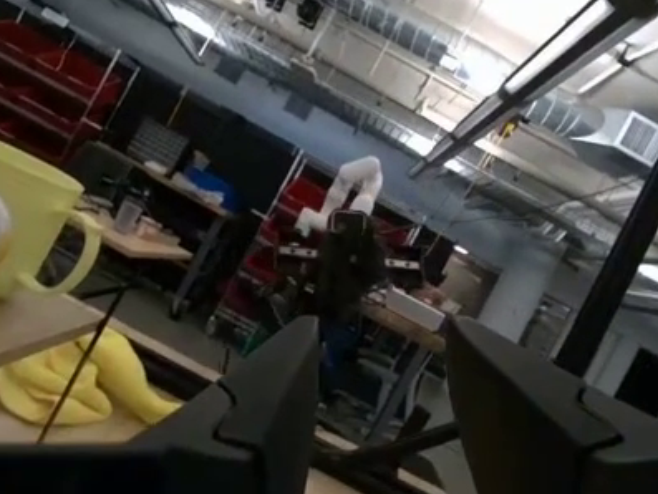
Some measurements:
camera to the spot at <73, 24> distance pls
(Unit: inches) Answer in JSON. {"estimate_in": 162.4}
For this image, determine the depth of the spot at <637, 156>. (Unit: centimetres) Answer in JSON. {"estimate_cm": 331.5}
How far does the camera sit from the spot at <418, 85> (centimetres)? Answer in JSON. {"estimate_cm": 400.2}
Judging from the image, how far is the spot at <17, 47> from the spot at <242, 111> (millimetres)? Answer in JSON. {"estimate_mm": 1594}
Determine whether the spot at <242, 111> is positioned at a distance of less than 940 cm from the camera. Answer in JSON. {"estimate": true}
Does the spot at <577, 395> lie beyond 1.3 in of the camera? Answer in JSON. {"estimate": true}
